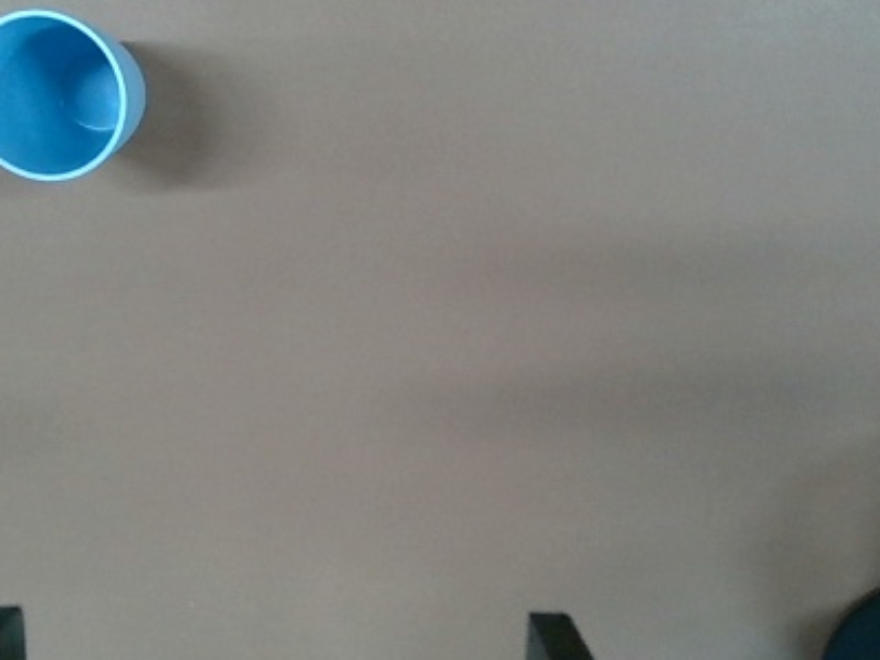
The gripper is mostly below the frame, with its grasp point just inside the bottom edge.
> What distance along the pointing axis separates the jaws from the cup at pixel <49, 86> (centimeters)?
34.6 centimeters
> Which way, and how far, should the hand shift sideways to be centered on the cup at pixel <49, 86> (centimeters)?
left: 15.3 centimeters
